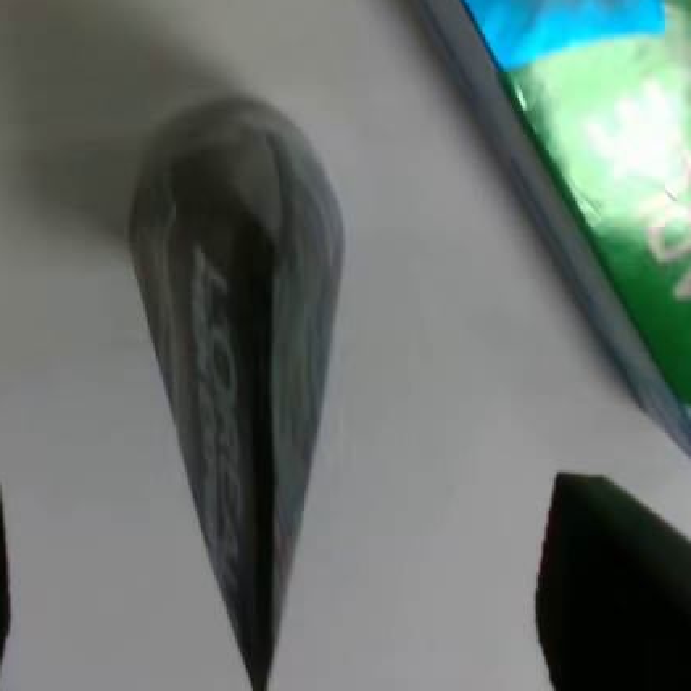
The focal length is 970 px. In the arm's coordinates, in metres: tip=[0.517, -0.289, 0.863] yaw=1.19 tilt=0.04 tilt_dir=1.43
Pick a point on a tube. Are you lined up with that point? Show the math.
Tube: at (245, 384)
Going straight down, the gripper lands at: (277, 485)
Error right in the picture ~ -0.004 m
Error up in the picture ~ 0.016 m
Picture right, in the arm's axes = (cos(yaw), sin(yaw)) = (cos(1.19), sin(1.19)) = (0.372, 0.928)
Picture up, in the arm's axes = (-sin(yaw), cos(yaw)) = (-0.928, 0.372)
Move = error right * picture right + error up * picture up = -0.004 * (0.372, 0.928) + 0.016 * (-0.928, 0.372) = (-0.016, 0.002) m
Goal = tip + move = (0.517, -0.289) + (-0.016, 0.002) = (0.501, -0.287) m
Distance to move = sqrt((-0.016)**2 + 0.002**2) = 0.016 m
Lined up (within 0.02 m)? 0.016 < 0.02, so yes
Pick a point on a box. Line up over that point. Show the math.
Box: at (606, 144)
Going straight down, the gripper lands at: (277, 485)
Error right in the picture ~ 0.074 m
Error up in the picture ~ 0.028 m
Picture right, in the arm's axes = (cos(yaw), sin(yaw)) = (cos(1.19), sin(1.19)) = (0.372, 0.928)
Picture up, in the arm's axes = (-sin(yaw), cos(yaw)) = (-0.928, 0.372)
Move = error right * picture right + error up * picture up = 0.074 * (0.372, 0.928) + 0.028 * (-0.928, 0.372) = (0.002, 0.079) m
Goal = tip + move = (0.517, -0.289) + (0.002, 0.079) = (0.519, -0.210) m
Distance to move = sqrt(0.002**2 + 0.079**2) = 0.079 m
Already lined up (within 0.02 m)? 0.079 >= 0.02, so no
